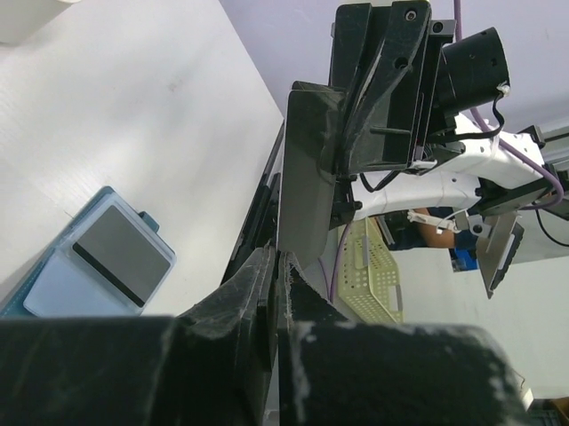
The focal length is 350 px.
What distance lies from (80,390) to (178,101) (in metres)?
0.48

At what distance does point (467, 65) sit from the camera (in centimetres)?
26.5

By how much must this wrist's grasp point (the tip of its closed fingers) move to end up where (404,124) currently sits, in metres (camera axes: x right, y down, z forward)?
(0.080, -0.074, 0.067)

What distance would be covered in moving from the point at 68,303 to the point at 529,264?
2774mm

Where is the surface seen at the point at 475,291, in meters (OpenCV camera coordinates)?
(1.346, 0.530, 2.420)

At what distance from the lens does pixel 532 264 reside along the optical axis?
7.603 ft

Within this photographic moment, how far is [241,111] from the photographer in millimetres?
614

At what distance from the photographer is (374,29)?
0.21 m

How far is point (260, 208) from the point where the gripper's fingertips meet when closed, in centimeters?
43.7

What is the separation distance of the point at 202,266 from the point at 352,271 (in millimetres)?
494

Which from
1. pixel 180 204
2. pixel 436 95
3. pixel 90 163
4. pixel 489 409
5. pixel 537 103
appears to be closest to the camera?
pixel 489 409

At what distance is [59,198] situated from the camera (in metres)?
0.29

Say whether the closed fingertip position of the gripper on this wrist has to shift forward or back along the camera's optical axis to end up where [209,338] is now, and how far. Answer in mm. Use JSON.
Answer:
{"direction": "back", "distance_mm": 108}

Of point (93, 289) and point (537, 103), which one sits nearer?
point (93, 289)

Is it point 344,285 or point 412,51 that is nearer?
point 412,51

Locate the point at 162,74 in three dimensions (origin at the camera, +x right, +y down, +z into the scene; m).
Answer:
(-0.157, -0.182, 0.444)

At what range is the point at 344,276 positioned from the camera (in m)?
0.85

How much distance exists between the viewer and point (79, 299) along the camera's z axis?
0.27m

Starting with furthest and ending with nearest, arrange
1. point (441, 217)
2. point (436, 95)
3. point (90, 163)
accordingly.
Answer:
1. point (441, 217)
2. point (90, 163)
3. point (436, 95)

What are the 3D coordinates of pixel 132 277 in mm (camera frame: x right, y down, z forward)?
(-142, 57, 323)

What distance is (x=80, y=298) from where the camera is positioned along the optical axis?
0.27 metres

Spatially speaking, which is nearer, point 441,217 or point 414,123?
point 414,123

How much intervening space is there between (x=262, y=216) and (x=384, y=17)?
1.311 ft

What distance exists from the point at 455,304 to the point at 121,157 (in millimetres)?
2595

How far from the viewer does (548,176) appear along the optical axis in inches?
16.22

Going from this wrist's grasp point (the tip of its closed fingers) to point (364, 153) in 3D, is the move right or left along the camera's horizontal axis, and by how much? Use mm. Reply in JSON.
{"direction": "right", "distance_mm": 50}

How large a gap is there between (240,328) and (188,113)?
461 mm
